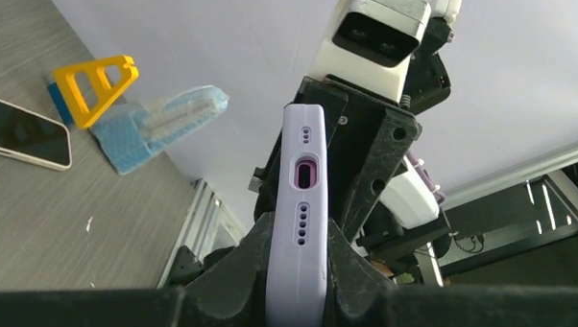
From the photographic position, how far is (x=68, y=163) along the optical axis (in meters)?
0.609

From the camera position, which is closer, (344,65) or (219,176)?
(344,65)

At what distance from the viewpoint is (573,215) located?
4.467 m

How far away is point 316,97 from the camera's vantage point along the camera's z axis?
0.764 ft

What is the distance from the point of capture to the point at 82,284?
0.559 metres

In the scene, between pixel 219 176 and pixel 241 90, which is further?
pixel 219 176

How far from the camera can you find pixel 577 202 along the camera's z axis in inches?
175.47

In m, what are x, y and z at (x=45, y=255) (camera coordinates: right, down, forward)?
(-0.306, 0.116, 0.528)

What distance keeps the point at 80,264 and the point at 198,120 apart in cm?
27.3

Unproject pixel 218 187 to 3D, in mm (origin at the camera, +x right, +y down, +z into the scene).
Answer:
(-163, 56, 974)

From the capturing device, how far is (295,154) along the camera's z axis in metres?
0.113

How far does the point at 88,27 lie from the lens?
779 mm

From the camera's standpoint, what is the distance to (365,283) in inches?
3.15

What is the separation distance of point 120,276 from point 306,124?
592 millimetres

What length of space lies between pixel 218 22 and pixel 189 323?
0.793 metres

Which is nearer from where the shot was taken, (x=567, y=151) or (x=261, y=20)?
(x=261, y=20)

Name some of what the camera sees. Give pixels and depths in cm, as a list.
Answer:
- lilac phone case (297, 222): 9.7 cm
